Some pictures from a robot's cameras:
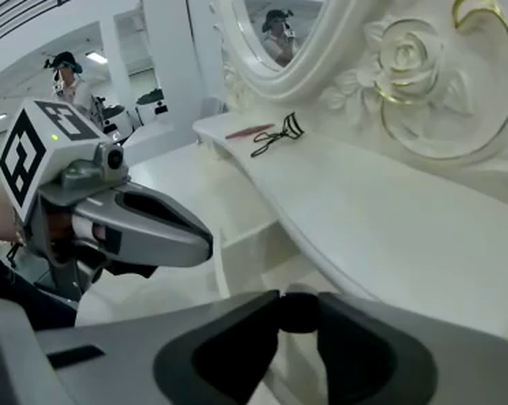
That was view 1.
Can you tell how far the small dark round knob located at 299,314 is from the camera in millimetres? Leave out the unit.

105

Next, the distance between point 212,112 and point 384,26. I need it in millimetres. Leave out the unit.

948

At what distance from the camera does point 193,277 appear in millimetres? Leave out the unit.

246

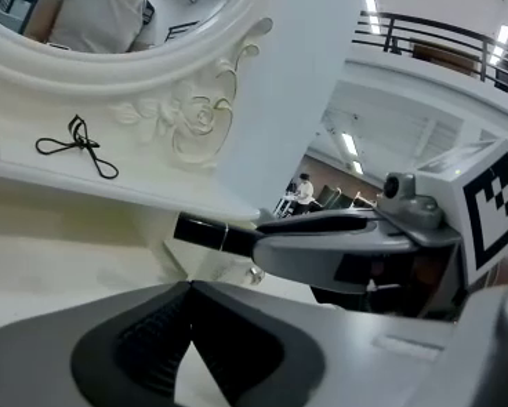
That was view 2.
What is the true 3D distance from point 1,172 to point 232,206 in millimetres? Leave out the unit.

274

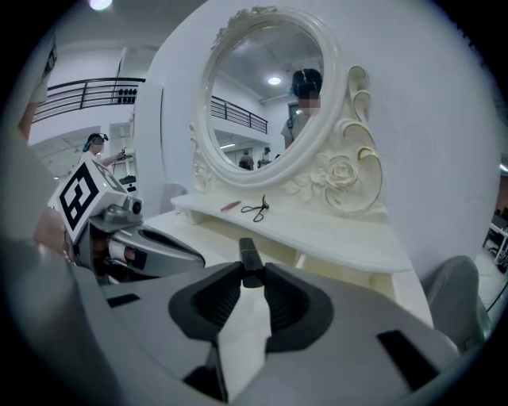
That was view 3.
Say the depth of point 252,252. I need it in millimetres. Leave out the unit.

122

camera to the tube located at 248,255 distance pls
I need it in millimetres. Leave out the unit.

119

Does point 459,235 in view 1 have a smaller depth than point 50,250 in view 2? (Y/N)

Y

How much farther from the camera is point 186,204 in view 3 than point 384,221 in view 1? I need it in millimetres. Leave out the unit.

273

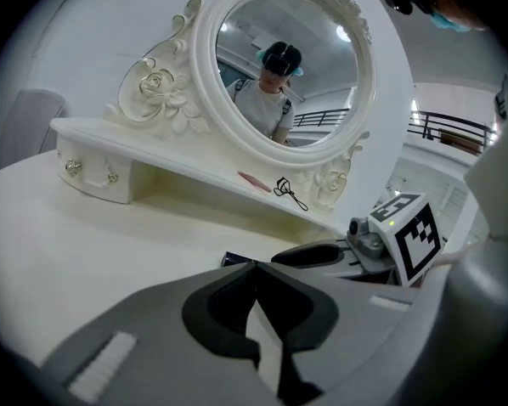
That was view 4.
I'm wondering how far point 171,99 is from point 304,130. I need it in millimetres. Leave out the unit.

4862

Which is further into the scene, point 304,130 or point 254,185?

point 304,130

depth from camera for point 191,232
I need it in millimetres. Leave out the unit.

183

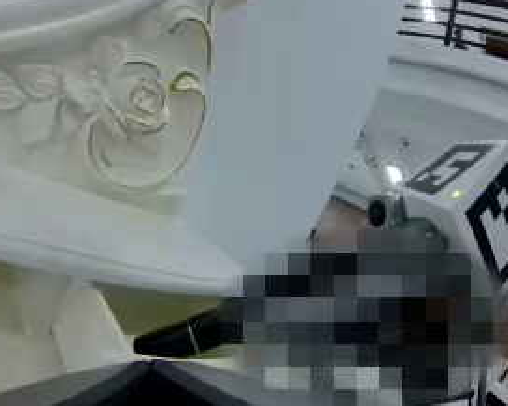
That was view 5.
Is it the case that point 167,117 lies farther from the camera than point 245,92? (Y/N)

N

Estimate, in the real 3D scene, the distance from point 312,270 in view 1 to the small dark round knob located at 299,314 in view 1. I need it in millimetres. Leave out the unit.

93

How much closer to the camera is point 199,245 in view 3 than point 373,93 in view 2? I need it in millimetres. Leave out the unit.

2229

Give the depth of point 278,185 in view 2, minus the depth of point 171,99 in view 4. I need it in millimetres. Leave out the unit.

577

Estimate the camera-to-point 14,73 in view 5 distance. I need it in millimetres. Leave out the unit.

150

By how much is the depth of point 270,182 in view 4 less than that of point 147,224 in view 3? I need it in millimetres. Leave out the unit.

143

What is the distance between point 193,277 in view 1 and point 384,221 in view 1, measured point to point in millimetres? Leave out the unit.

219

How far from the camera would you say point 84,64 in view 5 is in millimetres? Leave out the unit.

190

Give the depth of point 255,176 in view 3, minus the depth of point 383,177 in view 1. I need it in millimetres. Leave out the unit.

161

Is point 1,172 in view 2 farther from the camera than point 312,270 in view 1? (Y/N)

N

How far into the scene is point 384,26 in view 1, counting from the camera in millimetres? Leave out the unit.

116

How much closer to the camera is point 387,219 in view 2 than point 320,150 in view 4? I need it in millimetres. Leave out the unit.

133

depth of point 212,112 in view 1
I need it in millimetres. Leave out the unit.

965

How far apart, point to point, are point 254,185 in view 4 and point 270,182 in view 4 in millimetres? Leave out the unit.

98

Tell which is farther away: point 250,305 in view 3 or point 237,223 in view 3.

point 237,223 in view 3

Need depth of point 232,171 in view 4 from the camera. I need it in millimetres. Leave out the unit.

245

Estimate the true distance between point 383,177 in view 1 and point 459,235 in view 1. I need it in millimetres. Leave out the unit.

84

